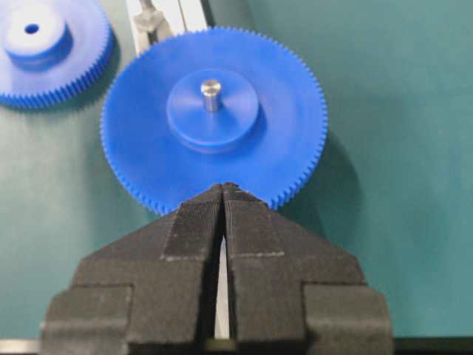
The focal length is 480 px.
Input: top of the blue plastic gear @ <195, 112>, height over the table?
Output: Roughly 8.0 cm
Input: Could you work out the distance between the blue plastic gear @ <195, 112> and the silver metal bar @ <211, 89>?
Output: Roughly 2.2 cm
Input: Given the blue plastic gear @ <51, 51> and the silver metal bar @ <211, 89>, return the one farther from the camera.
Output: The blue plastic gear
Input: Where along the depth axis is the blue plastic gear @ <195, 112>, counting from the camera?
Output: Roughly 31.6 cm
